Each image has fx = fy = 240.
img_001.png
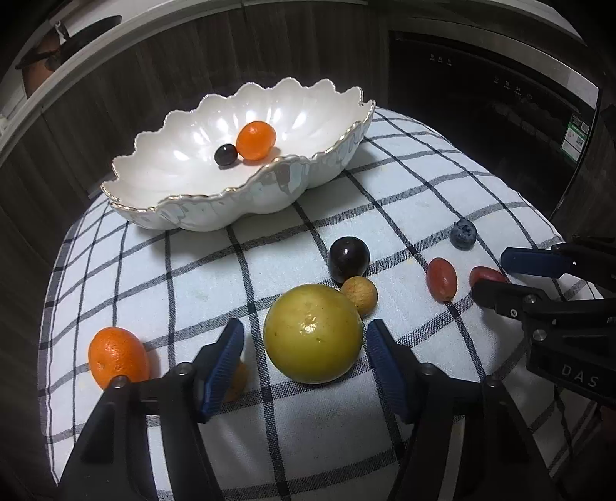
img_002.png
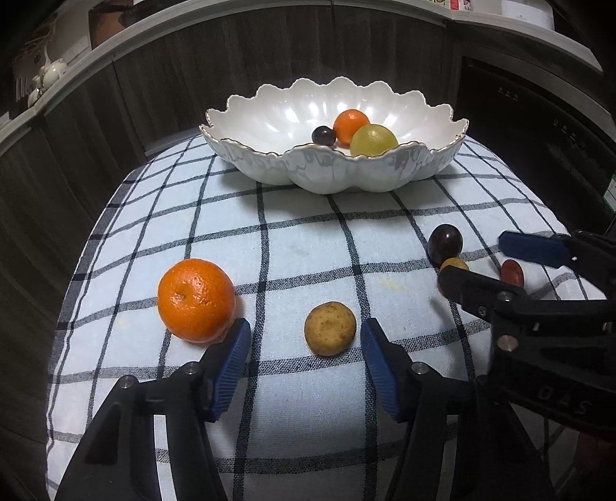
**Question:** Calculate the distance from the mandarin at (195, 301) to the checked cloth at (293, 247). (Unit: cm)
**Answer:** 8.0 centimetres

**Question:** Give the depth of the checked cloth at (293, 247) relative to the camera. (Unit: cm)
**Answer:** Depth: 16.5 centimetres.

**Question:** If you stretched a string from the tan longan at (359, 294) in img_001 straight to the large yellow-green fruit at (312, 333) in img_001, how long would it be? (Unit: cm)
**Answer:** The distance is about 4.1 centimetres.

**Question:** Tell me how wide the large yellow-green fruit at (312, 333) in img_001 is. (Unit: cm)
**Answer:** I'd put it at 4.4 centimetres.

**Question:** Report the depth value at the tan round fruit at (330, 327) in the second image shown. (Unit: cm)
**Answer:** The camera is 10.6 centimetres from the tan round fruit at (330, 327) in the second image shown.

